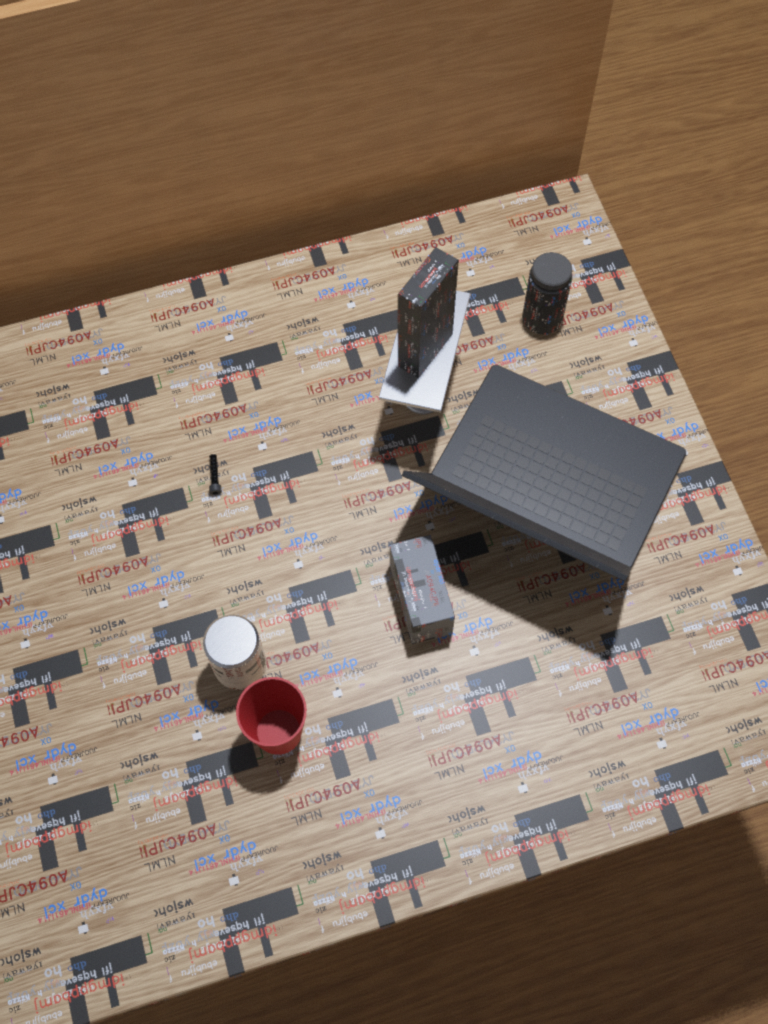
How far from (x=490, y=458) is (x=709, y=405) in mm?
1005

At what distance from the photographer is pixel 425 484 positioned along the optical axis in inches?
64.24

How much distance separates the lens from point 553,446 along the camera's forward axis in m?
1.846

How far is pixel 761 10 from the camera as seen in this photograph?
10.234 ft

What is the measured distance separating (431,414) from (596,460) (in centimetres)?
25.7

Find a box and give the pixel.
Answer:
[426,312]

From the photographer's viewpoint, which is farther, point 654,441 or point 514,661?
point 654,441

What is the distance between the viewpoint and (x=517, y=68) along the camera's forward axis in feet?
6.089

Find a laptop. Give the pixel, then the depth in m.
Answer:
(556, 470), 1.829 m

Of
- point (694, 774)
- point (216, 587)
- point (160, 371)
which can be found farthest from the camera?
point (160, 371)

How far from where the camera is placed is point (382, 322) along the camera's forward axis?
194.8 cm

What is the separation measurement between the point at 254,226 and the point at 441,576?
68.9 centimetres

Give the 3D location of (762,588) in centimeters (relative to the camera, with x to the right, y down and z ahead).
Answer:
(53.8, 10.9, 176.6)

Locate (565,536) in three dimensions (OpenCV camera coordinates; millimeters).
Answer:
(261, 35, 1787)

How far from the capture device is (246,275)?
1.986 meters

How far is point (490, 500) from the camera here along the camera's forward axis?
1811 mm

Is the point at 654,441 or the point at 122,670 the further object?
the point at 654,441

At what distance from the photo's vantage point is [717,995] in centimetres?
219.7

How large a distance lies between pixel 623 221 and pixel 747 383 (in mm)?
488
